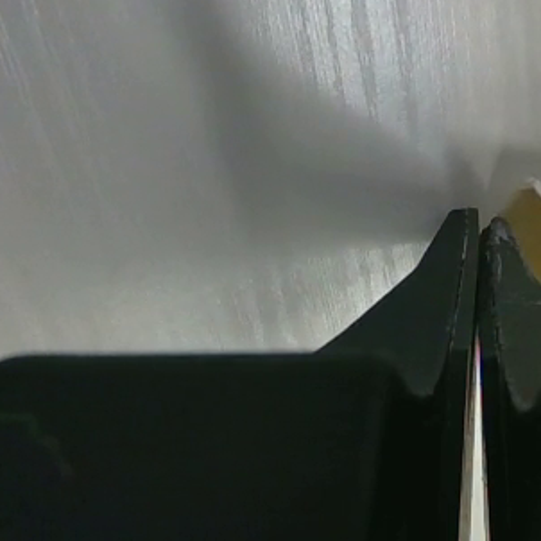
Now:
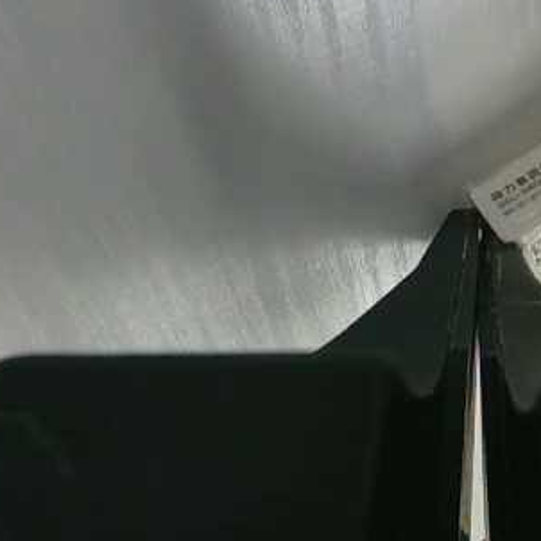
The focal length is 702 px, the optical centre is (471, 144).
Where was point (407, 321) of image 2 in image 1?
on the gripper
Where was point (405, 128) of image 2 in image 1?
hidden
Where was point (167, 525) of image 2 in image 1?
on the gripper
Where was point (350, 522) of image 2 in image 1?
on the gripper
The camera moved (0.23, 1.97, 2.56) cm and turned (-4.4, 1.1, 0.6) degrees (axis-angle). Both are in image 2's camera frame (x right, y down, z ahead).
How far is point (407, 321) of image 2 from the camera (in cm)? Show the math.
Match in image 1: it moves with the camera, so can't triangulate
Estimated depth ≈ 8.8 cm
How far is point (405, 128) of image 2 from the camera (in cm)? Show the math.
Match in image 1: hidden, so can't triangulate
Estimated depth ≈ 12.9 cm
